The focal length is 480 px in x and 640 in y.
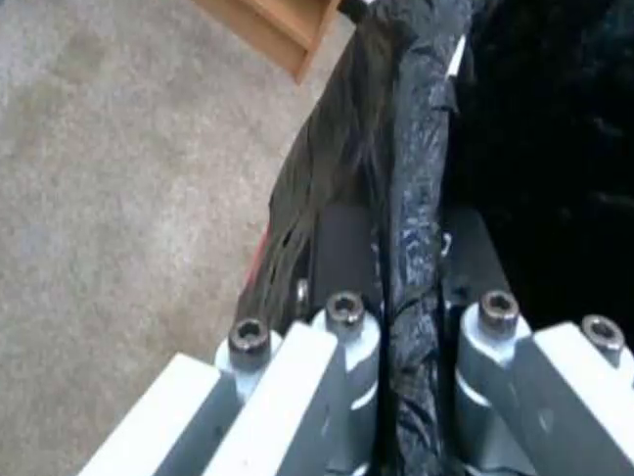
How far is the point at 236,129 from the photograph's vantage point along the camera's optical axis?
735mm

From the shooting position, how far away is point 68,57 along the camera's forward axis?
0.635 meters

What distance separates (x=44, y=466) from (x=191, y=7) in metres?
0.594

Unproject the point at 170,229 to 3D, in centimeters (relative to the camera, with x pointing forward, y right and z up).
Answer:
(59.1, -17.5, 0.9)

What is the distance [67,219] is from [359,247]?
51.1 cm

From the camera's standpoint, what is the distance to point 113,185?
0.580 metres

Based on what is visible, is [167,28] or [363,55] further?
[167,28]

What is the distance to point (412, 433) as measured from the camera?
0.278ft

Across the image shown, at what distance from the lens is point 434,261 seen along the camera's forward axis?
0.306 feet

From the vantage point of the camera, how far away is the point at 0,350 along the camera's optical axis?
44.3cm

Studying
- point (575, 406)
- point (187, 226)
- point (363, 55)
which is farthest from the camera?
point (187, 226)

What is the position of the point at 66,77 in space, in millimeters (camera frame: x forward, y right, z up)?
(617, -317, 153)

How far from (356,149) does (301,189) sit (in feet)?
0.110

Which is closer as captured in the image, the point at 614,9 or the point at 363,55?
the point at 363,55

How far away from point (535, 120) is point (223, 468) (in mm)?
195

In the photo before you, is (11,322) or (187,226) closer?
(11,322)

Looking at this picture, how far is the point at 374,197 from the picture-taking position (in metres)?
0.107

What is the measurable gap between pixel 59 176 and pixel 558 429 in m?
0.583

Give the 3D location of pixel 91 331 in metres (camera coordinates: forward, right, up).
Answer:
(0.490, -0.221, -0.068)

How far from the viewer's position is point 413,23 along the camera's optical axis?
106mm

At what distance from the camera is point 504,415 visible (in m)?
0.082

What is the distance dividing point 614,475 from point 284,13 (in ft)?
2.785

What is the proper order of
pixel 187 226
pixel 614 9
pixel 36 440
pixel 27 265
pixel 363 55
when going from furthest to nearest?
pixel 187 226
pixel 27 265
pixel 36 440
pixel 614 9
pixel 363 55
